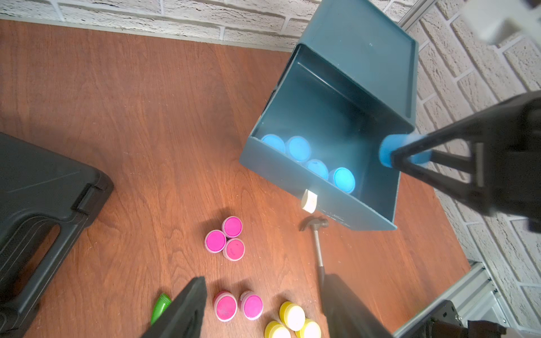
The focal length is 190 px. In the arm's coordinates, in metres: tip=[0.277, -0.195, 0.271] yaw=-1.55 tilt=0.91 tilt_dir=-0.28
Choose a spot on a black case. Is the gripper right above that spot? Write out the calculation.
Black case: pixel (53, 190)
Going straight down, the gripper lands at: (213, 263)
Gap right in the picture ≈ -0.203 m
Gap up in the picture ≈ 0.081 m
Picture right, in the arm's axes = (cos(yaw), sin(yaw)) = (cos(-1.55), sin(-1.55)) = (0.021, -1.000)
Picture up, in the arm's axes = (-sin(yaw), cos(yaw)) = (1.000, 0.021)
Move = gap right × picture right + gap up × picture up = -0.203 × (0.021, -1.000) + 0.081 × (1.000, 0.021) = (0.077, 0.205) m
Goal = tip + move = (0.277, -0.195) + (0.077, 0.205) = (0.354, 0.010) m
Distance to move = √(0.077² + 0.205²) = 0.219 m
Lined up (within 0.02 m)? 0.219 ≥ 0.02, so no
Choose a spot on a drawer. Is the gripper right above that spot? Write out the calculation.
Drawer: pixel (350, 29)
Going straight down, the gripper lands at: (213, 263)
Gap right in the picture ≈ 0.139 m
Gap up in the picture ≈ 0.289 m
Picture right, in the arm's axes = (cos(yaw), sin(yaw)) = (cos(-1.55), sin(-1.55)) = (0.021, -1.000)
Picture up, in the arm's axes = (-sin(yaw), cos(yaw)) = (1.000, 0.021)
Move = gap right × picture right + gap up × picture up = 0.139 × (0.021, -1.000) + 0.289 × (1.000, 0.021) = (0.292, -0.133) m
Goal = tip + move = (0.277, -0.195) + (0.292, -0.133) = (0.569, -0.328) m
Distance to move = √(0.292² + (-0.133)²) = 0.321 m
Lined up (within 0.02 m)? 0.321 ≥ 0.02, so no
